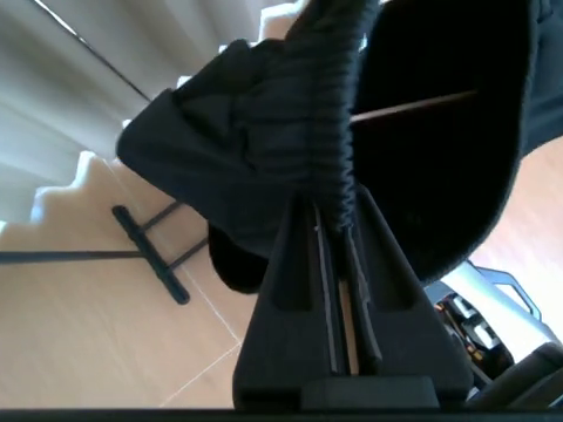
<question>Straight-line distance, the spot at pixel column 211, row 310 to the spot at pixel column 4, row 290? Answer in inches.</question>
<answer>27.3 inches</answer>
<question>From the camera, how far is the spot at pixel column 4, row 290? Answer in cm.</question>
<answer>129.4 centimetres</answer>
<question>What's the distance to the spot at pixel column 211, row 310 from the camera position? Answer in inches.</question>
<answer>49.1 inches</answer>
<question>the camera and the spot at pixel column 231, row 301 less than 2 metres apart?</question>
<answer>yes</answer>
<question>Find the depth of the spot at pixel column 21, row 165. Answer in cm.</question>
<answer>105.9 centimetres</answer>
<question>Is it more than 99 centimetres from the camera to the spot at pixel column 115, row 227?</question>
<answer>yes</answer>
